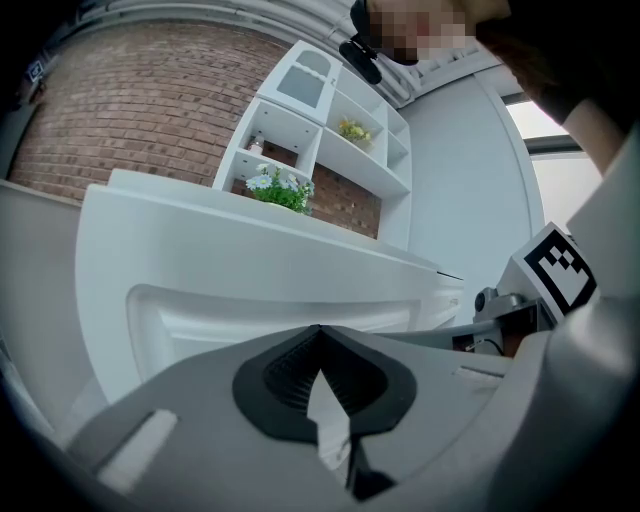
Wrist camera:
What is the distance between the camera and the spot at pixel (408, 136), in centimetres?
Around 91.2 centimetres.
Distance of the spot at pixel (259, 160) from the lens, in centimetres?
Approximately 43.4 centimetres.
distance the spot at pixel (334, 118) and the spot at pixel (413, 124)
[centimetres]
Roughly 115.0 centimetres.
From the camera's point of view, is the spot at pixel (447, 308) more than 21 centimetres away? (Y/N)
Y
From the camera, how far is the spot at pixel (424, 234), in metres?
Somewhere near 1.007 metres.
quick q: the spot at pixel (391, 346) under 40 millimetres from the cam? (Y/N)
N
